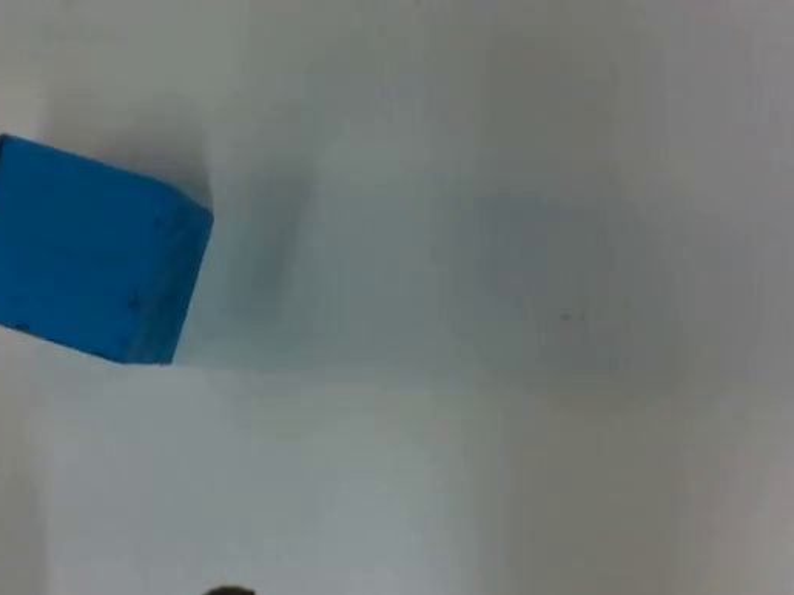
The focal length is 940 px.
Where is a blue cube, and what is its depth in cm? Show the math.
Pixel: (82, 252)
Edges: (56, 343), (110, 164)
Span in pixels = √((110 − 56)² + (343 − 164)²) = 187 px
True span ≈ 4.7 cm
Distance = focal length × true span / span in pixels = 940 × 4.7 / 187 = 23.6 cm
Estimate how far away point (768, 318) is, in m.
0.264
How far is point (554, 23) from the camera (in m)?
0.270
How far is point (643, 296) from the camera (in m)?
0.268
